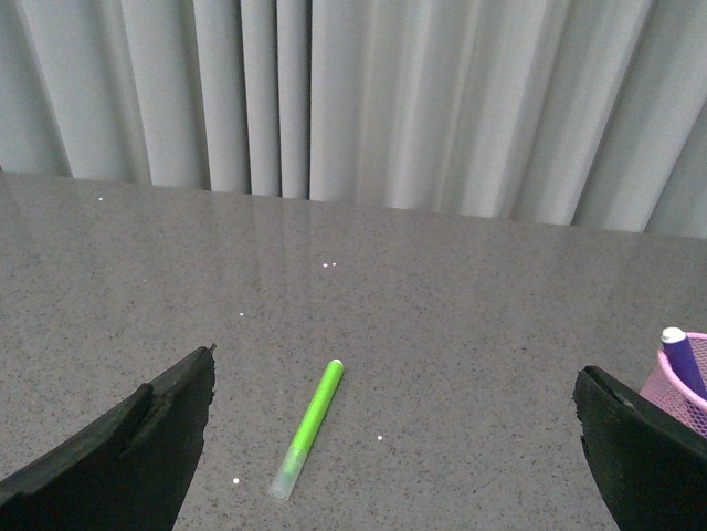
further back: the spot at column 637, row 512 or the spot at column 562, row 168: the spot at column 562, row 168
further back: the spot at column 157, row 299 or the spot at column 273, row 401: the spot at column 157, row 299
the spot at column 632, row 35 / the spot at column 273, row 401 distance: 0.605 m
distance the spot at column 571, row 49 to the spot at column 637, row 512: 0.660 m
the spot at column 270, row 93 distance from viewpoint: 0.642 m
